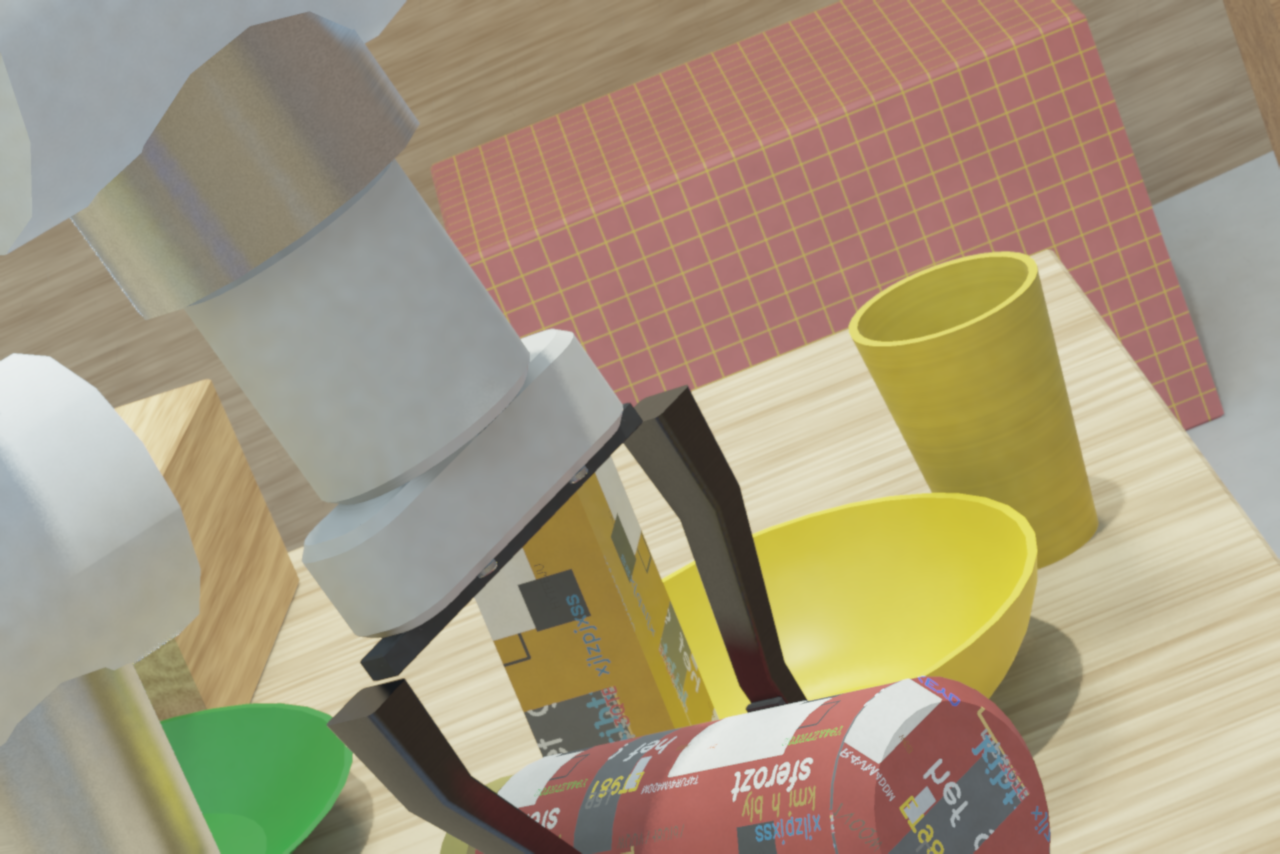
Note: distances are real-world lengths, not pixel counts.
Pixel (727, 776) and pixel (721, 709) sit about 0.5 m from each other.
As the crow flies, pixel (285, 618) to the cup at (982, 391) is 0.4 m.
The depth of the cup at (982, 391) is 1.4 m.
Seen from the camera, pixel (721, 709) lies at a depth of 1.4 m.
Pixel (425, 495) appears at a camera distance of 0.9 m.
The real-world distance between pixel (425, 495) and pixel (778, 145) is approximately 2.8 m.
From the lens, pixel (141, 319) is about 4.1 m away.
